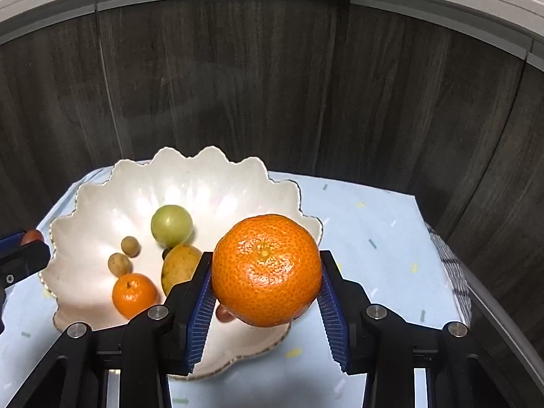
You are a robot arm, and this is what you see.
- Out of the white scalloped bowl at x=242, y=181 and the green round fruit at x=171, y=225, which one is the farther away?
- the white scalloped bowl
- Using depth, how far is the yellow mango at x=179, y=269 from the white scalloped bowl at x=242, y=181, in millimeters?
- 139 mm
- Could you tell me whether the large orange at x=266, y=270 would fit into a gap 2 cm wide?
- no
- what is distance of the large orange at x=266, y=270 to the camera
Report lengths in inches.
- 3.6 in
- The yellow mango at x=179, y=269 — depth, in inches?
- 9.8 in
